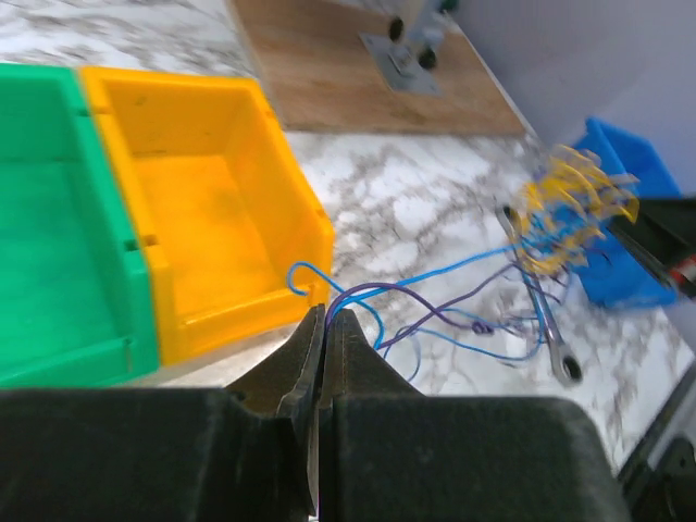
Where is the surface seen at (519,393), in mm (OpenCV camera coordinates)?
(165, 124, 415)

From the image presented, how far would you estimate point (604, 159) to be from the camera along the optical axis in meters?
0.542

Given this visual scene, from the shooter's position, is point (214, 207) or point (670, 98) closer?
point (214, 207)

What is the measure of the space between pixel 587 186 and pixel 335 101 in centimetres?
27.3

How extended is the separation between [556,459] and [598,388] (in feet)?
1.764

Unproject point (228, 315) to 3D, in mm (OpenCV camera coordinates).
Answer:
(-75, 31, 263)

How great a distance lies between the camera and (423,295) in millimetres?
415

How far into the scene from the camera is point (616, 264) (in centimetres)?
52.3

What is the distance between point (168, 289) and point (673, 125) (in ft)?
2.337

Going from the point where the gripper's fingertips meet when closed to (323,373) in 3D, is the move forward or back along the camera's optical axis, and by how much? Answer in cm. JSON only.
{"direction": "back", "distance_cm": 5.8}

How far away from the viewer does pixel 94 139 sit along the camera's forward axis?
23.5 centimetres

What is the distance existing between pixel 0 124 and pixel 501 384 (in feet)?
1.426

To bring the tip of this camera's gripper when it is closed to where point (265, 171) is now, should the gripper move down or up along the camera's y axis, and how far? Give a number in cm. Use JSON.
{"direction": "up", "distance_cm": 9.0}

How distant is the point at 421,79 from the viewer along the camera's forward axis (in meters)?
0.580

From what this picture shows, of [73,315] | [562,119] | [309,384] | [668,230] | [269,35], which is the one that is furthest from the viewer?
[562,119]

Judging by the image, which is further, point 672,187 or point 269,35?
point 672,187

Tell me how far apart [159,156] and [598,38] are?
674mm

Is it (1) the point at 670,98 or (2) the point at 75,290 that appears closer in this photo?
(2) the point at 75,290

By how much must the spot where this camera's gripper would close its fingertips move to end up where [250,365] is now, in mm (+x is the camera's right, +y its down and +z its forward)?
(-64, 52, 151)

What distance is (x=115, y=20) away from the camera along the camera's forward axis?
39.0cm

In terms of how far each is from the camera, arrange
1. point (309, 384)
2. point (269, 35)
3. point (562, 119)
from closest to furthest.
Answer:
point (309, 384) < point (269, 35) < point (562, 119)

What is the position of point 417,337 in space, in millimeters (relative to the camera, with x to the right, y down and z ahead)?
(60, 65, 386)

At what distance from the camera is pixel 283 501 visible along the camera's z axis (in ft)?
0.206

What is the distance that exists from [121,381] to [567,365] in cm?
43.5

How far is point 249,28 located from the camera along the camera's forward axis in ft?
1.500

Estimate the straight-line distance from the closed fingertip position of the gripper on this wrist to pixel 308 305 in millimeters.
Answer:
158

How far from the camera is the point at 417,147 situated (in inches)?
20.78
